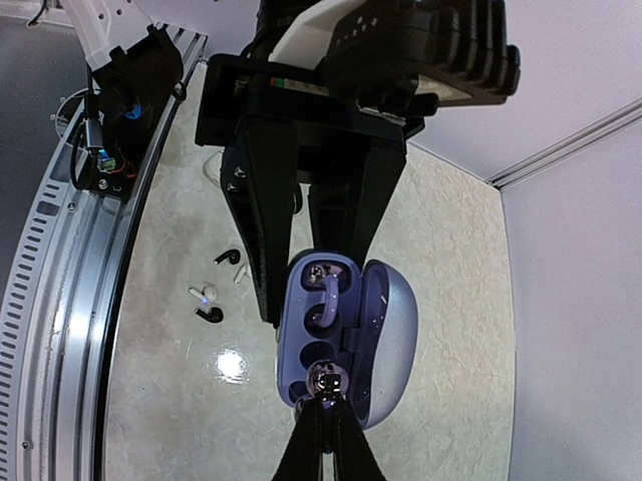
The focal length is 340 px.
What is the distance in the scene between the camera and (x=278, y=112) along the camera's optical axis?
0.12 m

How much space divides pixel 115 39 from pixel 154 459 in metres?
0.42

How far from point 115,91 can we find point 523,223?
79.4 centimetres

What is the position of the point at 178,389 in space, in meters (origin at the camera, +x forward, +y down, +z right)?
(0.326, 0.164, -0.158)

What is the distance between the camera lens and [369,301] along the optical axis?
0.388 ft

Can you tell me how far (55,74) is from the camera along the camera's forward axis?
13.35 inches

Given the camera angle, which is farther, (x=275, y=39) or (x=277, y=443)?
(x=277, y=443)

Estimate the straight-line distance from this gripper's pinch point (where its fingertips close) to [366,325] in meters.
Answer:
0.04

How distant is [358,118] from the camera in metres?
0.13

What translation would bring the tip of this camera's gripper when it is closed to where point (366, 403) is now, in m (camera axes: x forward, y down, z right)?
(0.014, 0.004, 0.014)

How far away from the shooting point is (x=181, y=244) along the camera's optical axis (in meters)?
0.38

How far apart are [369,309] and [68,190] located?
0.38m

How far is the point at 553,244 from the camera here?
612 mm

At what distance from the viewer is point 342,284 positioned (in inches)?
4.81

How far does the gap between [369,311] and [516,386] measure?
678 mm

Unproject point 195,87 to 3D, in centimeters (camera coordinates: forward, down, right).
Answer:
(44.5, -22.2, -18.7)

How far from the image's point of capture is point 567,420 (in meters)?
0.47

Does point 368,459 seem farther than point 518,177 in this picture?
No

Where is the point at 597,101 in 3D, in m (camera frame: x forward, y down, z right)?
(0.477, -0.267, 0.533)

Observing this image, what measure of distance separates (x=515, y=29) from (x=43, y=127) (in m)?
0.67

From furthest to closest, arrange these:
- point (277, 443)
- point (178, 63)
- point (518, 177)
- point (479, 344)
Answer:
point (518, 177)
point (479, 344)
point (277, 443)
point (178, 63)

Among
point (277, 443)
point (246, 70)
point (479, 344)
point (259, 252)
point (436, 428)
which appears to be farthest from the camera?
point (479, 344)

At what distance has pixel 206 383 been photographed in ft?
1.13

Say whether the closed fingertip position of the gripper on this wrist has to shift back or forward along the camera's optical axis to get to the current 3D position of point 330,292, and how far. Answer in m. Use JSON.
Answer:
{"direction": "forward", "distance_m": 0.021}

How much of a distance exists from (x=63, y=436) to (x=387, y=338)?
37.1cm

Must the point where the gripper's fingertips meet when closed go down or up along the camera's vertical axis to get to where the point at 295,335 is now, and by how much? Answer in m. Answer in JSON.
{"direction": "up", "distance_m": 0.018}

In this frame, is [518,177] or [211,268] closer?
[211,268]
